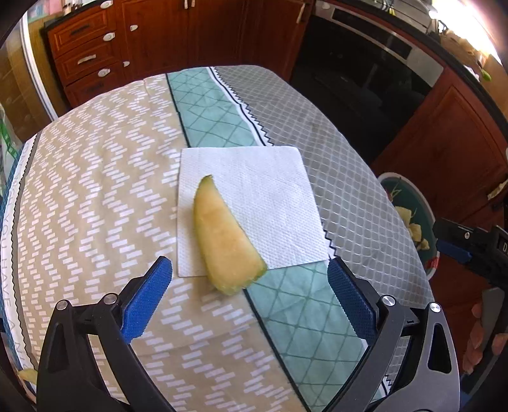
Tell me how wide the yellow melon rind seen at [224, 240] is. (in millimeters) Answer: Approximately 38 mm.
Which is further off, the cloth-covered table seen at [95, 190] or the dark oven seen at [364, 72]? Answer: I'd go with the dark oven.
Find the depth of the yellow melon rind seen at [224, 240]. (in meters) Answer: 0.147 m from the camera.
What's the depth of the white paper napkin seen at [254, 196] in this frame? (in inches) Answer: It's about 7.3 in away.
